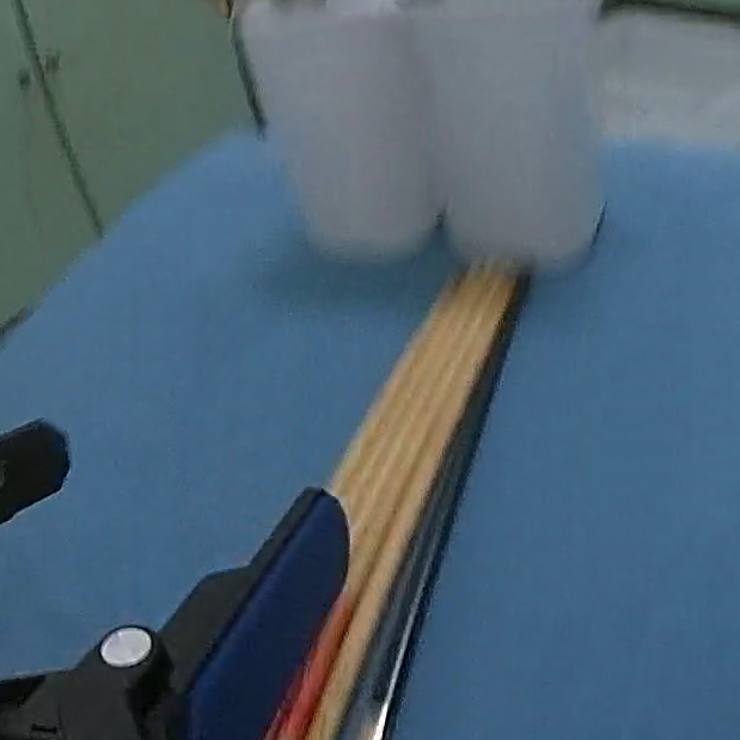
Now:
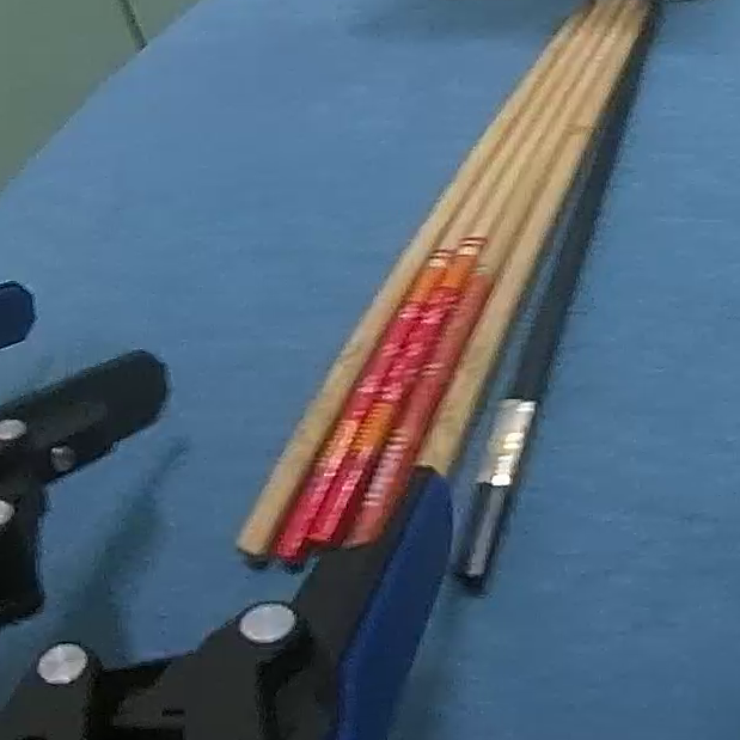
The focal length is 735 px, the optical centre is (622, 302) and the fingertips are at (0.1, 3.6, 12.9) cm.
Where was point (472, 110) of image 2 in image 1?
[348, 411]
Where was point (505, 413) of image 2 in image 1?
[369, 712]
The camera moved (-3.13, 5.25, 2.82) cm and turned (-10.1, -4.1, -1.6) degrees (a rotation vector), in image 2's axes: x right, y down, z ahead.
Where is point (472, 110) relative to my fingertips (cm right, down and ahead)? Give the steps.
In image 1: (348, 411)
Lens distortion: too large to triangulate
Estimated depth ≈ 23.5 cm
Right of the camera ≈ -5.0 cm
Down from the camera ≈ -6.4 cm
From the fingertips = (right, down, depth) − fingertips = (-5.0, -6.4, 23.5) − (0.1, 3.6, 12.9) = (-5.1, -10.0, 10.6) cm
Would closing now pinch that exact spot? no
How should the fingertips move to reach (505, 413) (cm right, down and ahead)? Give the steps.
In image 1: (369, 712)
Lens distortion: too large to triangulate
Estimated depth ≈ 15.0 cm
Right of the camera = (x − centre x) × depth / focal length = (505 − 622) × 15.0 / 735 = -2.4 cm
Down from the camera = (y − centre y) × depth / focal length = (413 − 302) × 15.0 / 735 = 2.3 cm
From the fingertips = (right, down, depth) − fingertips = (-2.4, 2.3, 15.0) − (0.1, 3.6, 12.9) = (-2.5, -1.3, 2.1) cm
Would closing now pinch that exact spot? no
